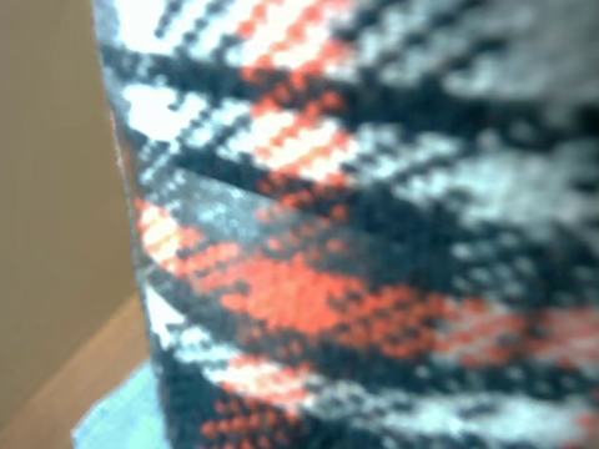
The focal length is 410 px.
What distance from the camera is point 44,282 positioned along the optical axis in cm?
46.3

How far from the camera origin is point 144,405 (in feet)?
1.393

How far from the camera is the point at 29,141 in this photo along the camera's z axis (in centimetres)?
36.4

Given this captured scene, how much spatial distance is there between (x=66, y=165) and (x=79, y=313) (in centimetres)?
21.4

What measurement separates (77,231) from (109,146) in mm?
105

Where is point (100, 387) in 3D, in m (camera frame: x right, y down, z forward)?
(-0.253, 0.208, 0.534)

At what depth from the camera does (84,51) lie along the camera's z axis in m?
0.339

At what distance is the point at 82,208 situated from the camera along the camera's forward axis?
16.86 inches

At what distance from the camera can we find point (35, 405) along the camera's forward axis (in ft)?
1.921

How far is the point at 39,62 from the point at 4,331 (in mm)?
316

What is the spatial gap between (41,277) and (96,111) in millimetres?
204

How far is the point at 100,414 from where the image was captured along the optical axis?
0.457m

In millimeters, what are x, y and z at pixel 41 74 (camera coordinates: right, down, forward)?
(-204, -119, 336)

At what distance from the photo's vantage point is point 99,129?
1.259 ft

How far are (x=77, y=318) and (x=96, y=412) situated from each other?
0.118 m

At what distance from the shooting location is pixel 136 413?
16.83 inches

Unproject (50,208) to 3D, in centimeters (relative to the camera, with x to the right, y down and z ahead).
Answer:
(-24.1, -1.5, 41.2)

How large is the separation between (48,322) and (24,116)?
0.265 metres
